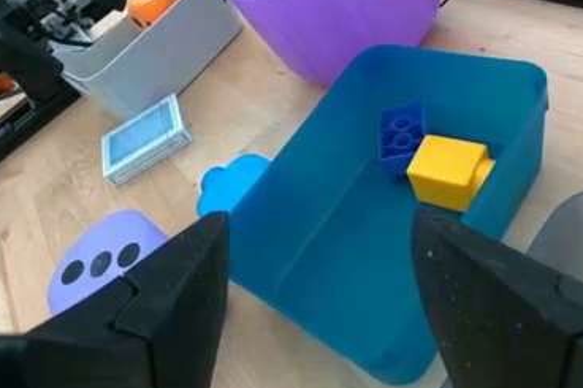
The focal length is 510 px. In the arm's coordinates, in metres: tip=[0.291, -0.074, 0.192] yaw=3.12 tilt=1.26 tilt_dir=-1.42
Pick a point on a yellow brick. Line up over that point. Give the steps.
Yellow brick: pixel (452, 163)
Where the gripper would land: below the image
Gap right in the image ~ 0.029 m
Gap up in the image ~ 0.148 m
Image right, in the arm's axes = (cos(yaw), sin(yaw)) = (cos(3.12), sin(3.12)) = (-1.000, 0.022)
Image up, in the arm's axes = (-sin(yaw), cos(yaw)) = (-0.022, -1.000)
Move = gap right * image right + gap up * image up = 0.029 * (-1.000, 0.022) + 0.148 * (-0.022, -1.000) = (-0.032, -0.147) m
New position = tip + move = (0.291, -0.074) + (-0.032, -0.147) = (0.259, -0.221) m
Distance to move = sqrt((-0.032)**2 + (-0.147)**2) = 0.150 m
Lined up to begin with (within 0.02 m)? 0.150 >= 0.02, so no
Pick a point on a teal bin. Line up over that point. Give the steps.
Teal bin: pixel (322, 216)
Where the gripper would land: below the image
Gap right in the image ~ -0.063 m
Gap up in the image ~ 0.161 m
Image right, in the arm's axes = (cos(yaw), sin(yaw)) = (cos(3.12), sin(3.12)) = (-1.000, 0.022)
Image up, in the arm's axes = (-sin(yaw), cos(yaw)) = (-0.022, -1.000)
Move = gap right * image right + gap up * image up = -0.063 * (-1.000, 0.022) + 0.161 * (-0.022, -1.000) = (0.059, -0.162) m
New position = tip + move = (0.291, -0.074) + (0.059, -0.162) = (0.350, -0.236) m
Distance to move = sqrt(0.059**2 + (-0.162)**2) = 0.172 m
Lined up to begin with (within 0.02 m)? 0.172 >= 0.02, so no
